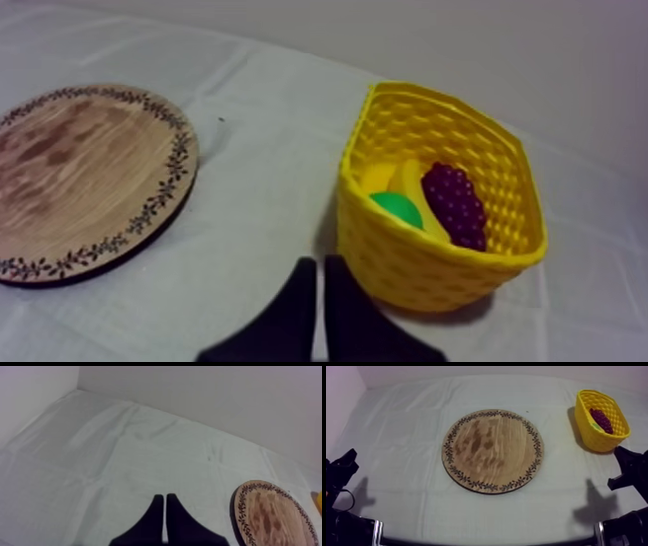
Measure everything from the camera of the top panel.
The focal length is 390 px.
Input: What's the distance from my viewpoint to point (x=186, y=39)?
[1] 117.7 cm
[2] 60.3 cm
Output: 2
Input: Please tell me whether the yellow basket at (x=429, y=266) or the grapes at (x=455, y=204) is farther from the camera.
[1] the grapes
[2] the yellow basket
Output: 1
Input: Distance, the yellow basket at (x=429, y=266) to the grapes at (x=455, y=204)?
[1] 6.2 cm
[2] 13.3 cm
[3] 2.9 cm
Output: 2
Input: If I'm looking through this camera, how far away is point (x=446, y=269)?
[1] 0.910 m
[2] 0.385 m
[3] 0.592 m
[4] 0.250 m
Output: 4
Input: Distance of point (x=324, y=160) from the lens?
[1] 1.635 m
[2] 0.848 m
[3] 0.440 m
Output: 3
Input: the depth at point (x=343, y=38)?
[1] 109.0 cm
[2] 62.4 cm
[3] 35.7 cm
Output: 2
